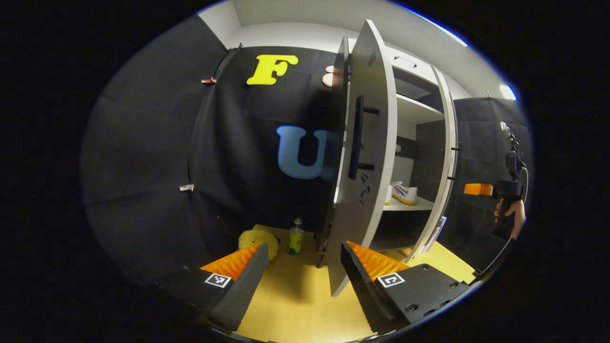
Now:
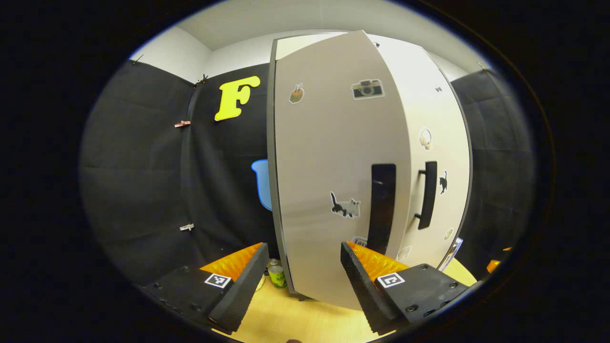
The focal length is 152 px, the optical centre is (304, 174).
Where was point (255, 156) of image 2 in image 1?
[282, 122]
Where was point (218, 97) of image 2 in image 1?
[253, 65]
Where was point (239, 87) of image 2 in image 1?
[277, 61]
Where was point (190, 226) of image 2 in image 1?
[191, 187]
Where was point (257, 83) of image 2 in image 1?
[295, 61]
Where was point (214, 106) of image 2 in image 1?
[246, 71]
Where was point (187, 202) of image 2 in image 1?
[192, 159]
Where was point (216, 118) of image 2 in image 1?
[248, 82]
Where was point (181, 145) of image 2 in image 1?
[201, 100]
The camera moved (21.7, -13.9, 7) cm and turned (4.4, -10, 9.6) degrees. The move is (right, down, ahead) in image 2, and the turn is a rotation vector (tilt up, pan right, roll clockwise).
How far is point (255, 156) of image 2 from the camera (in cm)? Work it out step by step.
Same point in image 1: (282, 122)
Lens distortion: too large to triangulate
Estimated depth ≈ 72.9 cm
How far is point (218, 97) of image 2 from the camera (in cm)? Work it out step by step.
Same point in image 1: (253, 65)
Lens distortion: too large to triangulate
Estimated depth ≈ 73.4 cm
